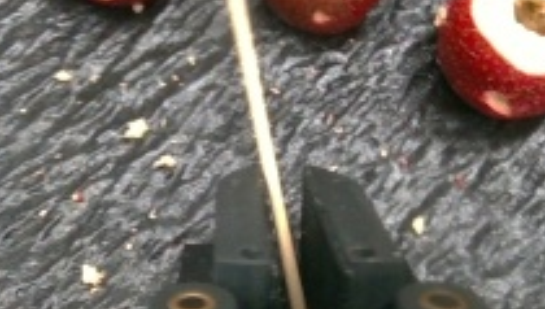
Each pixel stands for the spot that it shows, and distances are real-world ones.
The distance separating the spot at 120,71 and the spot at 99,292 is roughly 4.8 centimetres.
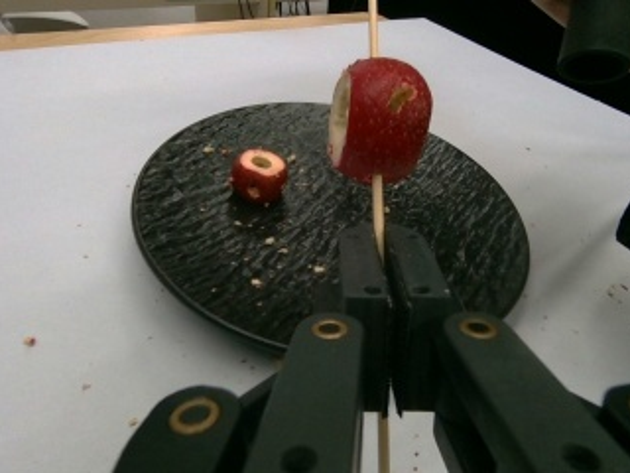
The distance separating the spot at 327,162 and the black round plate near 203,257 is roughly 11.6 centimetres.
